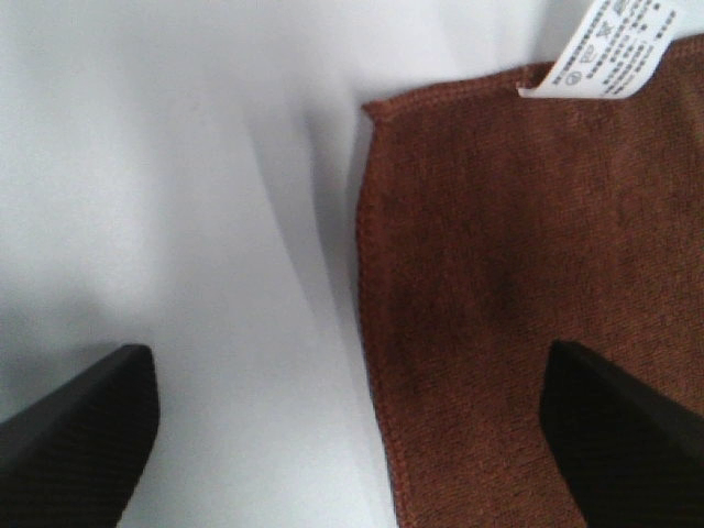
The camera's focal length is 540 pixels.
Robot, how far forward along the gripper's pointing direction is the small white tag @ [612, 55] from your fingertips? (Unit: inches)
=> 1.2 in
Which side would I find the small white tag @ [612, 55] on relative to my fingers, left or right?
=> right
